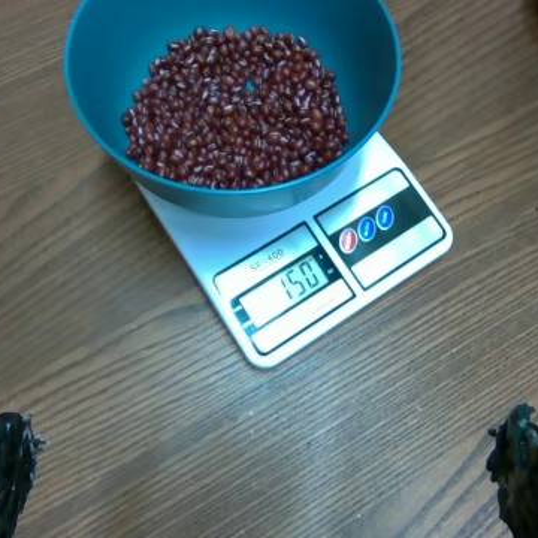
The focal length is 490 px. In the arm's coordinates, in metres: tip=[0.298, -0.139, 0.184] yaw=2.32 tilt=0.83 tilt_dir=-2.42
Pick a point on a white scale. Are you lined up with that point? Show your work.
White scale: pixel (293, 266)
Going straight down, the gripper lands at: (259, 453)
Error right in the picture ≈ 0.018 m
Error up in the picture ≈ 0.105 m
Picture right, in the arm's axes = (cos(yaw), sin(yaw)) = (cos(2.32), sin(2.32)) = (-0.681, 0.732)
Picture up, in the arm's axes = (-sin(yaw), cos(yaw)) = (-0.732, -0.681)
Move = error right × picture right + error up × picture up = 0.018 × (-0.681, 0.732) + 0.105 × (-0.732, -0.681) = (-0.089, -0.058) m
Target = tip + move = (0.298, -0.139) + (-0.089, -0.058) = (0.209, -0.197) m
Distance to move = √((-0.089)² + (-0.058)²) = 0.106 m
Lined up (within 0.02 m)? 0.106 ≥ 0.02, so no
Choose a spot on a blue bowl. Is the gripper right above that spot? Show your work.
Blue bowl: pixel (121, 30)
Going straight down, the gripper lands at: (259, 453)
Error right in the picture ≈ -0.082 m
Error up in the picture ≈ 0.221 m
Picture right, in the arm's axes = (cos(yaw), sin(yaw)) = (cos(2.32), sin(2.32)) = (-0.681, 0.732)
Picture up, in the arm's axes = (-sin(yaw), cos(yaw)) = (-0.732, -0.681)
Move = error right × picture right + error up × picture up = -0.082 × (-0.681, 0.732) + 0.221 × (-0.732, -0.681) = (-0.106, -0.211) m
Target = tip + move = (0.298, -0.139) + (-0.106, -0.211) = (0.192, -0.350) m
Distance to move = √((-0.106)² + (-0.211)²) = 0.236 m
Lined up (within 0.02 m)? 0.236 ≥ 0.02, so no
